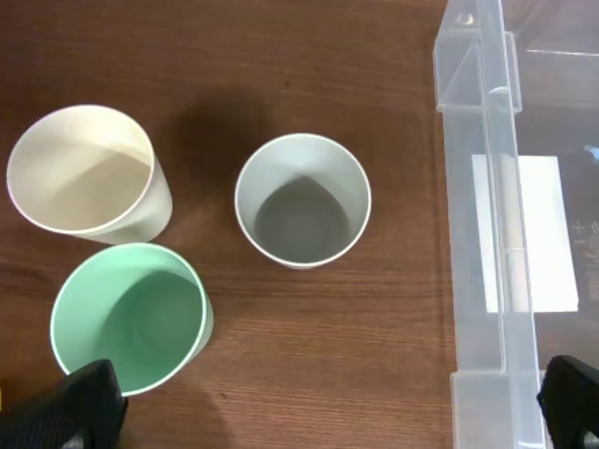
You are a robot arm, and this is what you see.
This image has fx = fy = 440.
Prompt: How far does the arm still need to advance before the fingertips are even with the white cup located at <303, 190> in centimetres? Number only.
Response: 23.1

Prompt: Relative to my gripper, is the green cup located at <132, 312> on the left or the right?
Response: left

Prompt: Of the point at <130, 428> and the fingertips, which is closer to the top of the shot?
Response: the fingertips

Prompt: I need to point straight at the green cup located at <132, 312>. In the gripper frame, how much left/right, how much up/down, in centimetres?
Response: left: 13.8 / down: 11.1

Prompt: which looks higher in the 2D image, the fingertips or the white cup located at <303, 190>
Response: the white cup located at <303, 190>

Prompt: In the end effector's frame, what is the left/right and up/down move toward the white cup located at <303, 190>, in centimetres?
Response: left: 2.4 / down: 4.7

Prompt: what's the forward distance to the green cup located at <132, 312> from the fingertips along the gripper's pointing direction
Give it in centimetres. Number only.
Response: 17.0

